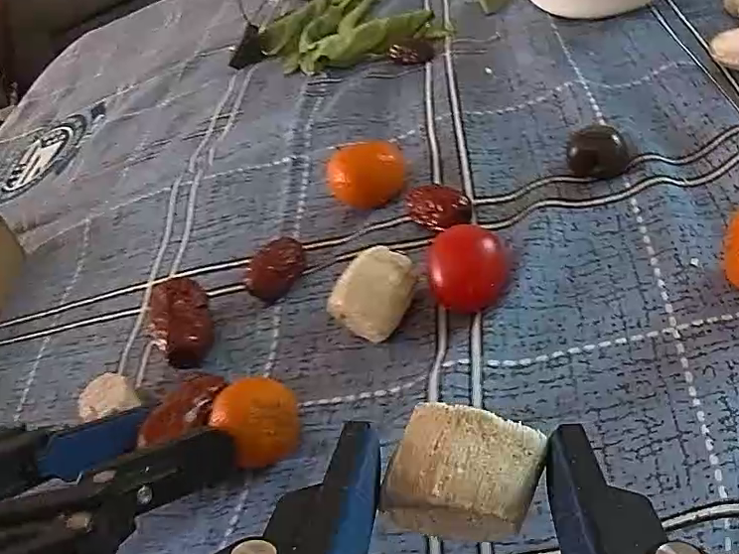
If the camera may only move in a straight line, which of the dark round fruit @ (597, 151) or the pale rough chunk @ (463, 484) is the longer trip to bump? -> the dark round fruit
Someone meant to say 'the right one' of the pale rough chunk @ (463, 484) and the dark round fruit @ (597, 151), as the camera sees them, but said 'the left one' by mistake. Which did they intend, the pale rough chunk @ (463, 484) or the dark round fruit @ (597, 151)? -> the dark round fruit
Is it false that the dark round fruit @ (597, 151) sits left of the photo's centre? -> yes
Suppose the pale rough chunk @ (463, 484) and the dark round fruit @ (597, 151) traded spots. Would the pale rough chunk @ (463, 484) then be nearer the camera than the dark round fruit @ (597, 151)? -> no
